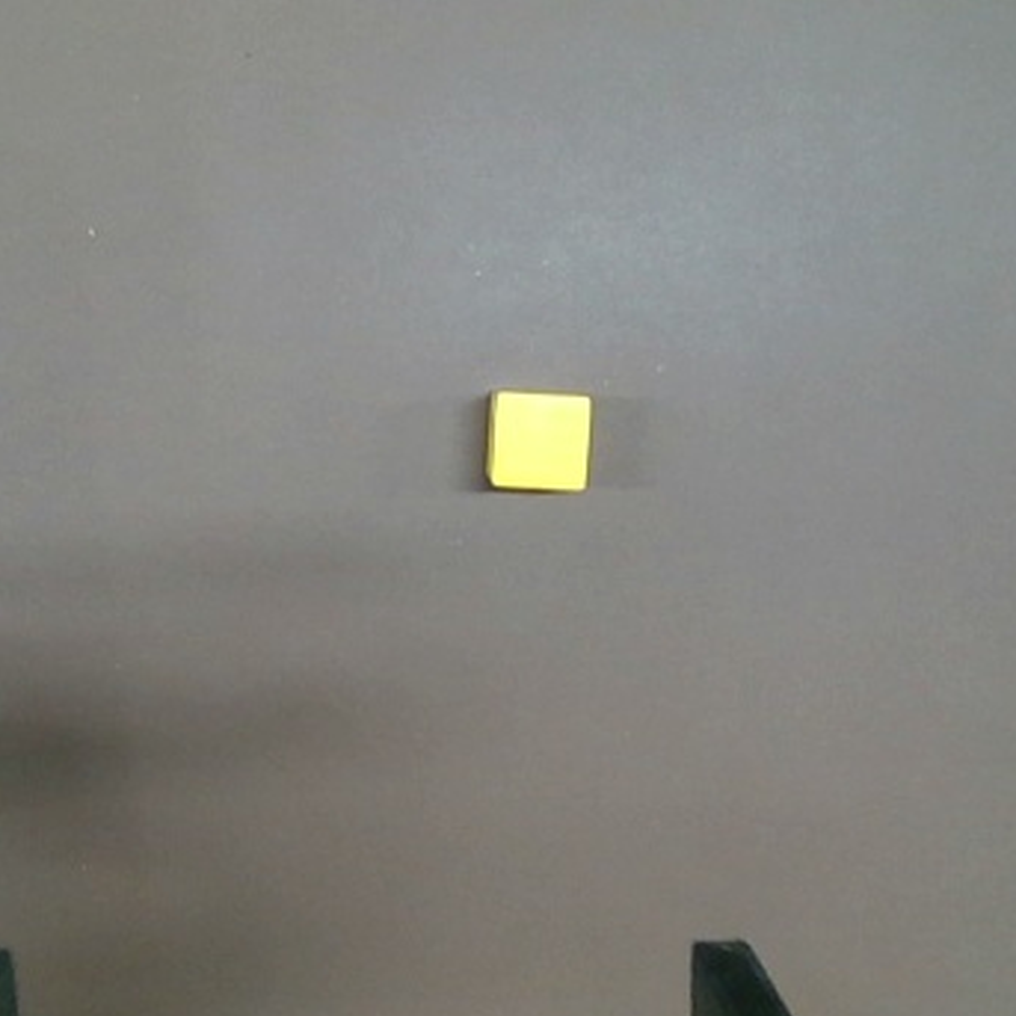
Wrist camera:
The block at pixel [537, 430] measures 54 millimeters across.
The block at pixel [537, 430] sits 616 millimeters from the camera.
